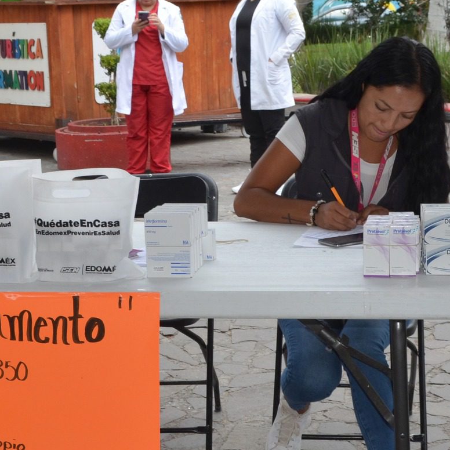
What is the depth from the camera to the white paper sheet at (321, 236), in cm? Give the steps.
Edges: (294, 241), (362, 241)
Physical size parallel to the image plane ≈ 19.5 cm
Size in the image = 362 - 294 = 68 px
Focal length ≈ 1090 px
Depth = focal length · physical size / size in the image = 1090 · 19.5 / 68 = 312.6 cm
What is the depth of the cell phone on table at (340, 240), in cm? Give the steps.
Edges: (319, 244), (363, 237)
Physical size parallel to the image plane ≈ 12.5 cm
Size in the image = √((363 - 319)² + (244 - 237)²) = 45 px
Depth = focal length · physical size / size in the image = 1090 · 12.5 / 45 = 302.8 cm
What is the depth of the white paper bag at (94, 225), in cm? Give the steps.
Edges: (89, 168), (89, 282)
Physical size parallel to the image plane ≈ 26.6 cm
Size in the image = 282 - 168 = 114 px
Depth = focal length · physical size / size in the image = 1090 · 26.6 / 114 = 254.3 cm
